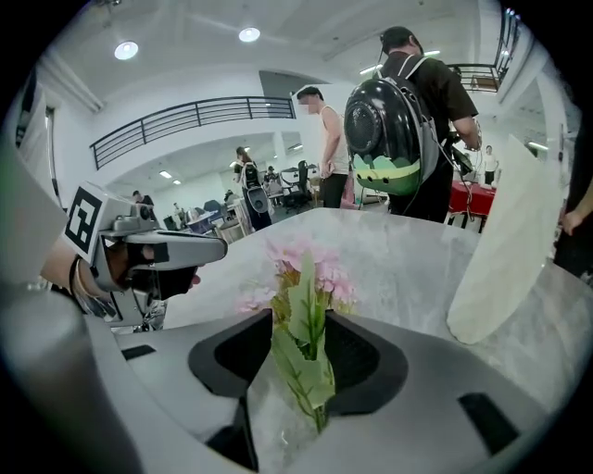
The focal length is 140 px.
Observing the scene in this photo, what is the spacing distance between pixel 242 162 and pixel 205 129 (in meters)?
2.354

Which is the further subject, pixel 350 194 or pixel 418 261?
pixel 350 194

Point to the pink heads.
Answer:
[331, 277]

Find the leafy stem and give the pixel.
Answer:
[306, 356]

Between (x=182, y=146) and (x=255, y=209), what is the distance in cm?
289.6

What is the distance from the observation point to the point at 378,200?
3.000 metres

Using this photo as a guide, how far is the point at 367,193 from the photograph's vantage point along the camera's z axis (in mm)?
3275

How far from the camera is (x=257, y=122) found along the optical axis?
3.303m

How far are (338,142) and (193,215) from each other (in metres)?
2.056

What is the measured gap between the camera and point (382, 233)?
0.354 m

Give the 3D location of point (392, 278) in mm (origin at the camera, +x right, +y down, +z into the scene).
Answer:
(173, 66, 221)

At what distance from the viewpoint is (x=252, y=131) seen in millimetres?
3350

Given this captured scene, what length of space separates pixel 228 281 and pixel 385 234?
424mm

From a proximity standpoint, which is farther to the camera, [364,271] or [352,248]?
[352,248]

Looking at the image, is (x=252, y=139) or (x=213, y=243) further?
(x=252, y=139)

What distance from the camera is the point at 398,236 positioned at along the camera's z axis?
32.7 cm

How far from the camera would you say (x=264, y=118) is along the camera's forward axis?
3.355 metres

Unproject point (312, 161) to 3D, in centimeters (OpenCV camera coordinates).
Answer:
(49.5, -259.4, 413.0)

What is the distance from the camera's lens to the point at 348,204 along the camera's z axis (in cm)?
300.6
